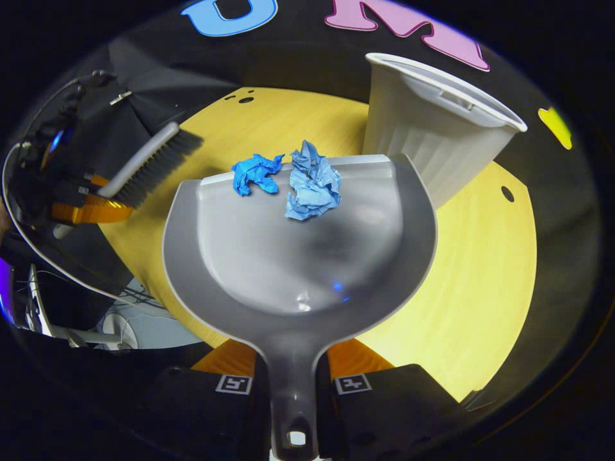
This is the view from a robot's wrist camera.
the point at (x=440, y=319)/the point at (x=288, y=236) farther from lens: The point at (x=440, y=319).
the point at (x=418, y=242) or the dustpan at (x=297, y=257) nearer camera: The point at (x=418, y=242).
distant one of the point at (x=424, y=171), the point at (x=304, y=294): The point at (x=424, y=171).
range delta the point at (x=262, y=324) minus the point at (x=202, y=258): -3.4cm.
